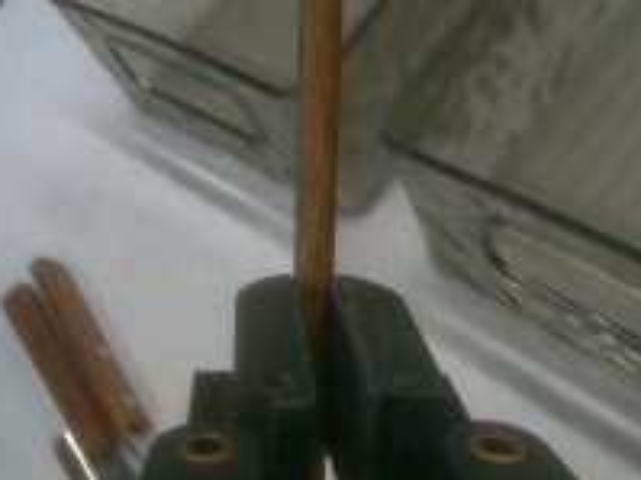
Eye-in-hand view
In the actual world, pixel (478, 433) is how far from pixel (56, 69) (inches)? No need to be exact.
15 in.
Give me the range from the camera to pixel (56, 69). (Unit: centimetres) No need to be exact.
38 cm.
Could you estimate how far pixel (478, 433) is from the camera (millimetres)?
69 mm.
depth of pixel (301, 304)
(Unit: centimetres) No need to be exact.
9 cm.
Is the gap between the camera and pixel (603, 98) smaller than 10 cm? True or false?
False.
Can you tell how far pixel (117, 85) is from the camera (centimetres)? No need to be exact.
33 cm.
